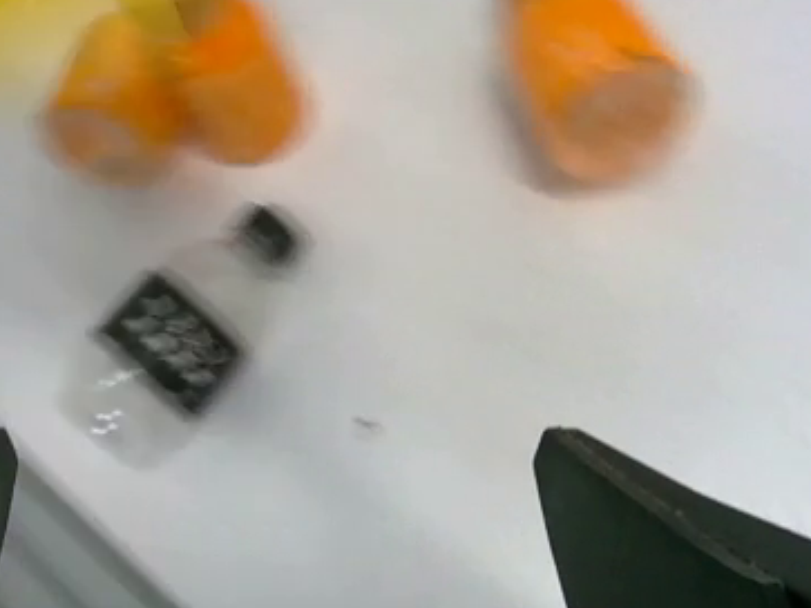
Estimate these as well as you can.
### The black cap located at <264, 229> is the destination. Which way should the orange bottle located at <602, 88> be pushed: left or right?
left

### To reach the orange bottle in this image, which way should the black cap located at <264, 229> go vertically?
up

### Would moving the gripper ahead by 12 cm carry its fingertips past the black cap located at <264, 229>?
no

